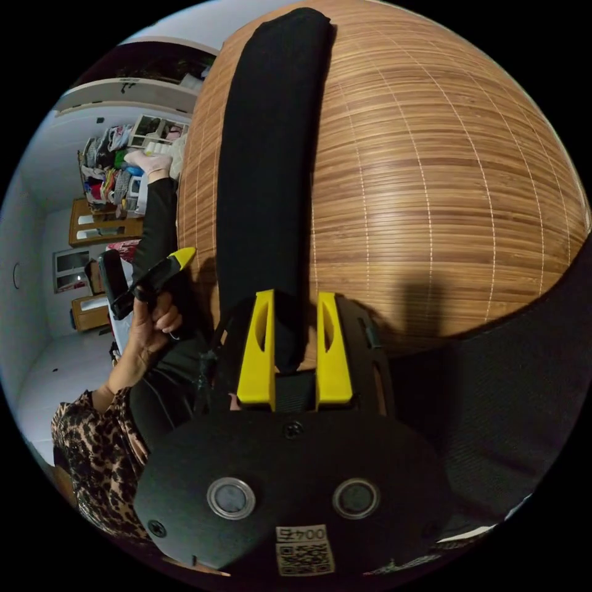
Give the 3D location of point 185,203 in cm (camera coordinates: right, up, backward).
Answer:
(-30.8, 26.6, -37.2)

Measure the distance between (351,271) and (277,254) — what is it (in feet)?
0.298

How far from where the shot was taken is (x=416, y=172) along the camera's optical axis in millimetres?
120

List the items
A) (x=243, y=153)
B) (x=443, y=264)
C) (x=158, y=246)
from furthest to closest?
(x=158, y=246), (x=243, y=153), (x=443, y=264)

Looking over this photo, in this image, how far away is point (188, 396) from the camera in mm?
260

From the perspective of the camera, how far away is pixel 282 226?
0.195m

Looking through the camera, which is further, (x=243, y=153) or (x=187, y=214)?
(x=187, y=214)

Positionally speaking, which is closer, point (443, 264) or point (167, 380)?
point (443, 264)

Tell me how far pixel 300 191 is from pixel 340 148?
0.073 metres

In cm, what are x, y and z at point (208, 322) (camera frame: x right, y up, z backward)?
(-22.6, -5.4, -40.1)

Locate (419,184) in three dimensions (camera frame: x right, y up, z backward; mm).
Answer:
(120, 115, -123)

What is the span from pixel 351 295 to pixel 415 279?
0.234 feet

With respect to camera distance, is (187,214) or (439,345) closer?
(439,345)

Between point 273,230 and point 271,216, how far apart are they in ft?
0.057

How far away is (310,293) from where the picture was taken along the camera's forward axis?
8.64 inches

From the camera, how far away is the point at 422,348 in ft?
0.510

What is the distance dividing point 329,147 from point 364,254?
14.3 cm

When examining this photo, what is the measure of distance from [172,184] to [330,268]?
0.764 meters

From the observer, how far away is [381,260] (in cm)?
16.4

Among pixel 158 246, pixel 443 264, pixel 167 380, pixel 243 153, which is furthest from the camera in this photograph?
pixel 158 246

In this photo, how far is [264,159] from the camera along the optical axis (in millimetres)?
171

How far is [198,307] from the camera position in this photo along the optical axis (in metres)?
0.408

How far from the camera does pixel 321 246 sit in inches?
7.75
